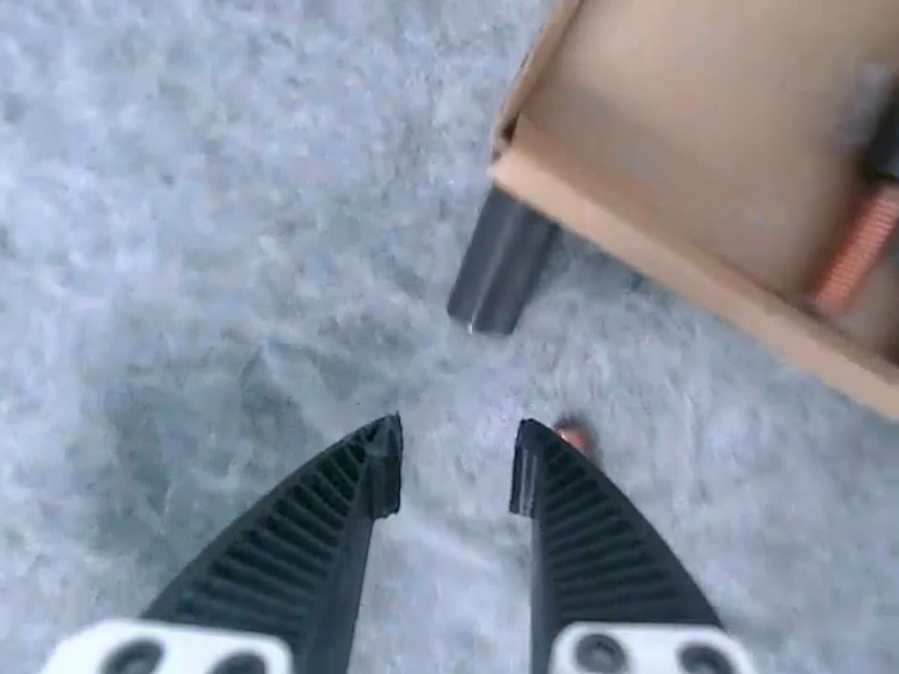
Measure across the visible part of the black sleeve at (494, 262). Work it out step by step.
Real span: about 2.0 cm
Edge pixels: (466, 250), (539, 281)
Apparent span = sqrt((539 - 466)^2 + (281 - 250)^2) = 79 px
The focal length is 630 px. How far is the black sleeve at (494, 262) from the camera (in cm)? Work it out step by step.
Depth = focal length * real span / apparent span = 630 * 2.0 / 79 = 15.9 cm
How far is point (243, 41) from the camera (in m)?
0.150
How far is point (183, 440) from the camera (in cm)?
17.9
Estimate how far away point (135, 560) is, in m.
0.192
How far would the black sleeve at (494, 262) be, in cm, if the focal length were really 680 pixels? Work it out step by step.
Depth = focal length * real span / apparent span = 680 * 2.0 / 79 = 17.2 cm
